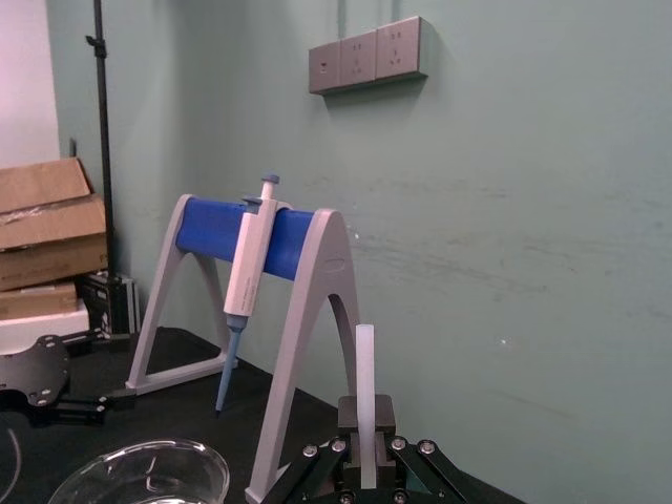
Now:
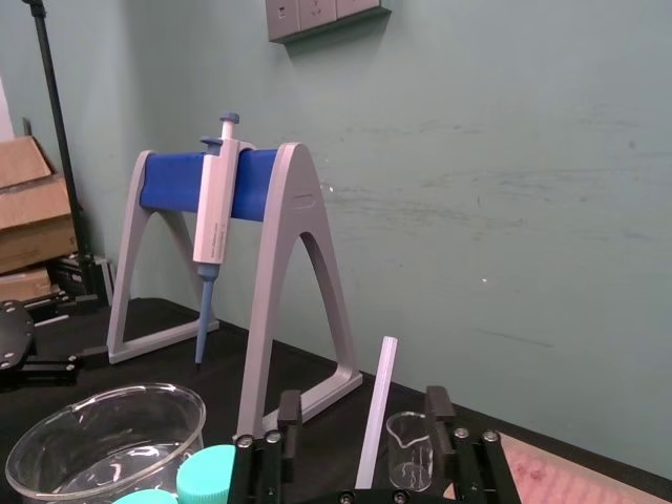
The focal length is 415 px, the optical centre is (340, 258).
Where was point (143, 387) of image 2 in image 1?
[170, 443]
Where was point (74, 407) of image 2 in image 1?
[105, 458]
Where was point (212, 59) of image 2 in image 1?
[253, 102]
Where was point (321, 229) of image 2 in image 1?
[348, 291]
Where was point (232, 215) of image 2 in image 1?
[264, 270]
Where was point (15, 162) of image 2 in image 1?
[59, 181]
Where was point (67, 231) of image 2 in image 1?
[99, 249]
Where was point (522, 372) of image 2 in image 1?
[537, 439]
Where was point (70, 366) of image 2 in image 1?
[101, 408]
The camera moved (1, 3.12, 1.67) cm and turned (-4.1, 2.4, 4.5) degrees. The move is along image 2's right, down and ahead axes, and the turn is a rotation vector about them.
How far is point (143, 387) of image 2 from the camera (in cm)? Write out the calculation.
Match in image 1: (170, 443)
Lens distortion: small
With the camera's turn undone = (170, 443) rotated by (4.1, -2.4, -4.5) degrees = (169, 424)
Shift in y = 424 - 387 = 37 px
Pixels from centre = 424 - 258 = 166 px
Depth = (focal length · move down - pixels from centre · move ahead) / shift = (415 · 3.12 - 166 · 1.67) / 37 = (1294.8 - 277.22) / 37 = 1017.58 / 37 = 27.5 cm
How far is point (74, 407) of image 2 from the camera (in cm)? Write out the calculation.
Match in image 1: (105, 458)
Lens distortion: small
With the camera's turn undone = (105, 458) rotated by (4.1, -2.4, -4.5) degrees = (105, 445)
Shift in y = 445 - 407 = 38 px
Pixels from centre = 445 - 258 = 187 px
Depth = (focal length · move down - pixels from centre · move ahead) / shift = (415 · 3.12 - 187 · 1.67) / 38 = (1294.8 - 312.29) / 38 = 982.51 / 38 = 25.9 cm
